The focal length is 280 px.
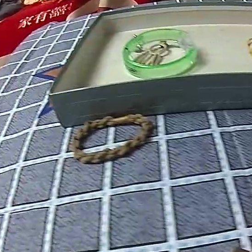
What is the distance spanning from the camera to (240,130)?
0.643 feet

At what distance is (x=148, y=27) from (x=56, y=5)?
835mm

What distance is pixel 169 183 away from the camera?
0.568ft

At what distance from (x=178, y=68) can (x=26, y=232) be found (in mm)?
189

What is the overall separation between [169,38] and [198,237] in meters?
0.226

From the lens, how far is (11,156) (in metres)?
0.236

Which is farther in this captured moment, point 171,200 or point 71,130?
point 71,130

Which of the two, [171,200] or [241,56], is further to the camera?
[241,56]

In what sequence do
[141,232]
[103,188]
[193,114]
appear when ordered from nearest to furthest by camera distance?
[141,232]
[103,188]
[193,114]

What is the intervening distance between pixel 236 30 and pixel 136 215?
0.292 m

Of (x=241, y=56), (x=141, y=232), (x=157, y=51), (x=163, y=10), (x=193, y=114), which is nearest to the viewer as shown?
(x=141, y=232)

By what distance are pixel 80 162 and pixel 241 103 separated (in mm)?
131

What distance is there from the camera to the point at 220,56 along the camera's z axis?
0.285m

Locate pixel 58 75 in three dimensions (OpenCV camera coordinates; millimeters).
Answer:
(-62, -46, 246)

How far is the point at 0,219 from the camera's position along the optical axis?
7.33 inches

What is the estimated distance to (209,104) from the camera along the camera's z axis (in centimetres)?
21.6

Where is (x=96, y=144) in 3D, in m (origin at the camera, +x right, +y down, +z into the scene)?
(-0.023, 0.013, 0.218)

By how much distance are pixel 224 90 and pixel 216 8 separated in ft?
0.685

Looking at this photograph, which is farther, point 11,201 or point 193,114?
point 193,114

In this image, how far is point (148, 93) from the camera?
0.214 metres

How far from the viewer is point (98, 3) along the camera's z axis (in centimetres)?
92.5

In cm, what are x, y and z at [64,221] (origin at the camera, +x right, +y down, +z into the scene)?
(-4.1, 5.7, 17.0)

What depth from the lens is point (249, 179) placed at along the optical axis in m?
0.161
